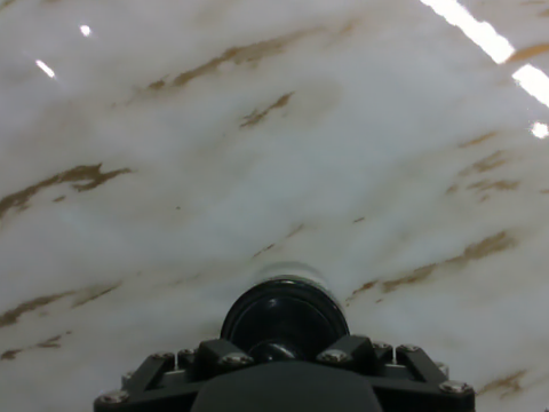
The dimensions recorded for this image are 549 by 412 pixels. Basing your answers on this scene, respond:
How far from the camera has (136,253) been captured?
1.187ft

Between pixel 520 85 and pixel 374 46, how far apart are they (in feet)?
0.369

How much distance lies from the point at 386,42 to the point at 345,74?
0.127 feet

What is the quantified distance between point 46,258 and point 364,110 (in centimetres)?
24.4

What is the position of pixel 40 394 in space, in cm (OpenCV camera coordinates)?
(-15.6, 12.5, 35.3)

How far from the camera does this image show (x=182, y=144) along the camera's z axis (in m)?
0.369

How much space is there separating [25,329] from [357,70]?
0.292m

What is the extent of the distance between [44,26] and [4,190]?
118mm

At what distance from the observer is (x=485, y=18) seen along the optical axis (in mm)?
380

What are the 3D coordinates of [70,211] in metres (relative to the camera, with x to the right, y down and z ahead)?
(-0.140, 0.003, 0.362)

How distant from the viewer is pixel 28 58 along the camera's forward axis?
368 mm

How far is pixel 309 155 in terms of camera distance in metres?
0.370

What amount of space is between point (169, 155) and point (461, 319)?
0.779ft

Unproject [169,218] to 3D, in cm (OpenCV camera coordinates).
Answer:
(-7.3, 0.8, 36.4)

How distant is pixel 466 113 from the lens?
1.229ft

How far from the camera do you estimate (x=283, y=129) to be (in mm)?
371

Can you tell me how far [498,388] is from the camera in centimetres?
36.1

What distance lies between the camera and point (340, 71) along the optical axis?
14.76 inches
